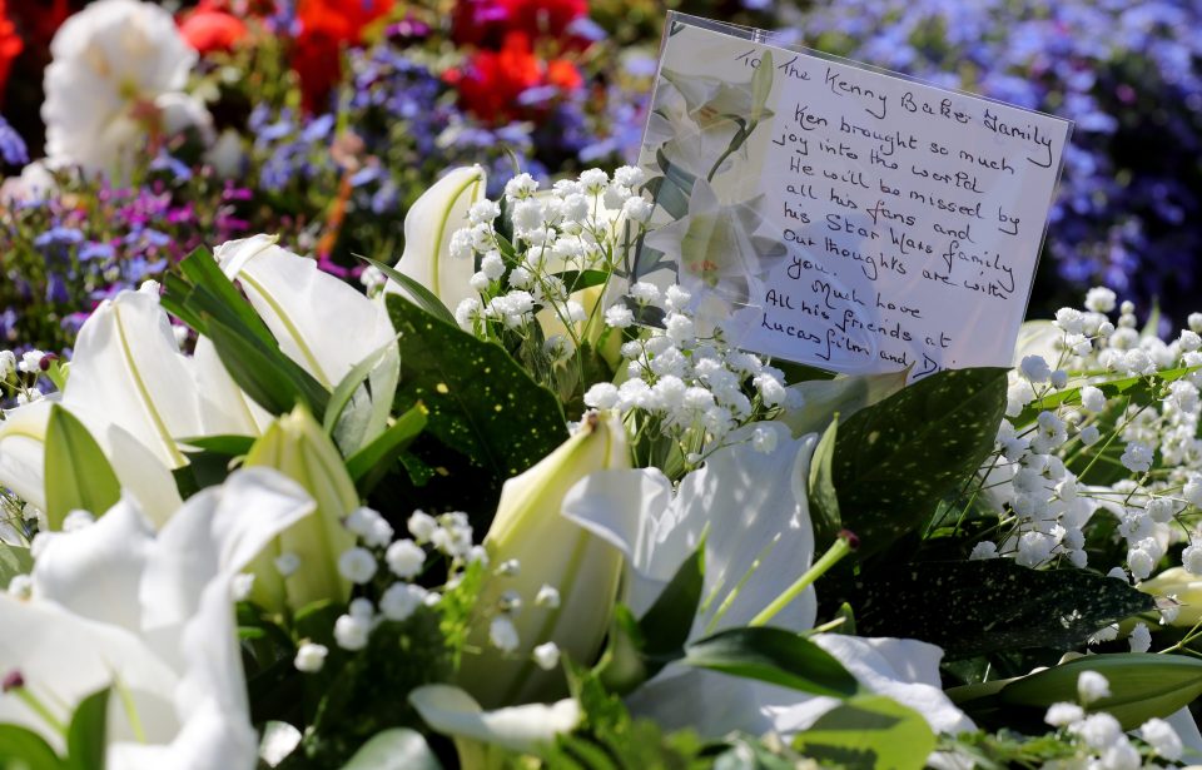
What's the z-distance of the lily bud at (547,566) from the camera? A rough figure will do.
Estimated at 20 inches.
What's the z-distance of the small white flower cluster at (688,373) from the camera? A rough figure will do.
Estimated at 22 inches.
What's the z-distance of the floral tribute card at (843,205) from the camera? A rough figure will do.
Estimated at 25 inches.
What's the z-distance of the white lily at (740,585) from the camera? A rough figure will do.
Estimated at 20 inches.
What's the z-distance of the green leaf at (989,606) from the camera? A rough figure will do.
Estimated at 23 inches.
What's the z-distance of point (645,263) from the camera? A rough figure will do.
Estimated at 24 inches.
